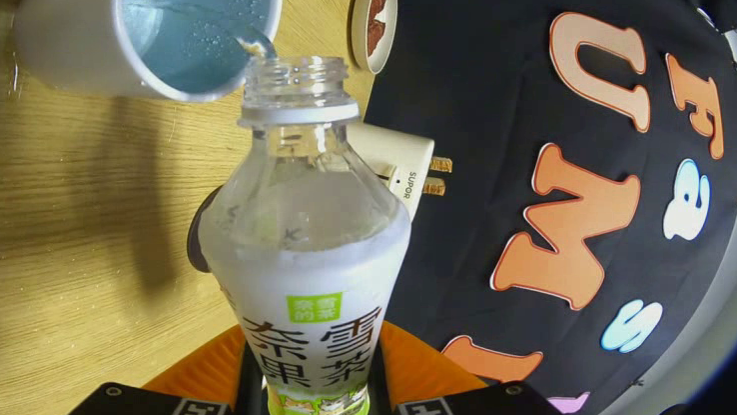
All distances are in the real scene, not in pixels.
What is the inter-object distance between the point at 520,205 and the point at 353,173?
63.5 centimetres

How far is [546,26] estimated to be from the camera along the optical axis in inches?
22.58

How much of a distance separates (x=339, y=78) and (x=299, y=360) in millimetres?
96

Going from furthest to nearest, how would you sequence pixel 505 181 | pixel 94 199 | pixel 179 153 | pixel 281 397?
1. pixel 505 181
2. pixel 179 153
3. pixel 94 199
4. pixel 281 397

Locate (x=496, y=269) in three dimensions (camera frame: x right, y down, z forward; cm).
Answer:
(27.7, 15.3, 65.4)

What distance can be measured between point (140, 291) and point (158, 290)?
25 millimetres

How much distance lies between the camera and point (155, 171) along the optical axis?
20.4 cm

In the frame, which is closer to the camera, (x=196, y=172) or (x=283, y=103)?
(x=283, y=103)

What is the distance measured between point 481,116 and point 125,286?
677 mm

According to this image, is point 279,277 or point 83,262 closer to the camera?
point 279,277

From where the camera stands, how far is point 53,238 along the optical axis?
5.16 inches

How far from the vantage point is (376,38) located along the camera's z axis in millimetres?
505

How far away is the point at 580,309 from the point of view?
24.34 inches

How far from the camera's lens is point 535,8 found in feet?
1.875

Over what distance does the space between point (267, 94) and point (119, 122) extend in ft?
0.515

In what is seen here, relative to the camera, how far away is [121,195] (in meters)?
0.179

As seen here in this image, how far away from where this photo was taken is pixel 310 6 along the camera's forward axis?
0.321 meters

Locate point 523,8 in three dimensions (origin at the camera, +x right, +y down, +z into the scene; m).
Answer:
(0.401, -0.524, 0.579)

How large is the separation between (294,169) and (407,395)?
0.286 feet

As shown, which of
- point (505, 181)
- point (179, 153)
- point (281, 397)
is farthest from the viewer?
point (505, 181)

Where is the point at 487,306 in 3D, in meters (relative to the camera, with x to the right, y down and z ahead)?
(0.270, 0.252, 0.666)

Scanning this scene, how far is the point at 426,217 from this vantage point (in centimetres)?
67.9

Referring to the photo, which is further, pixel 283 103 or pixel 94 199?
pixel 94 199
